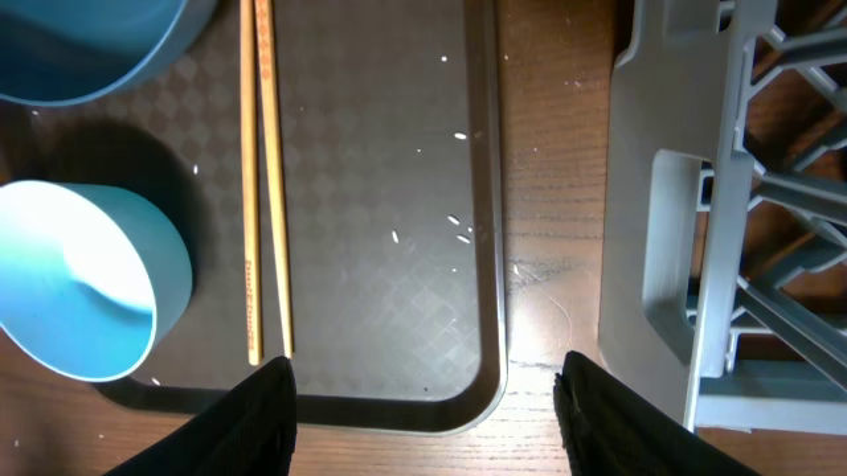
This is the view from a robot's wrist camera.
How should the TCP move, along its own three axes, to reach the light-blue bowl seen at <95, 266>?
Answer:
21.7 cm left, 6.5 cm down and 17.6 cm forward
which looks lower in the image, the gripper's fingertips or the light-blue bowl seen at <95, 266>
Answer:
the gripper's fingertips
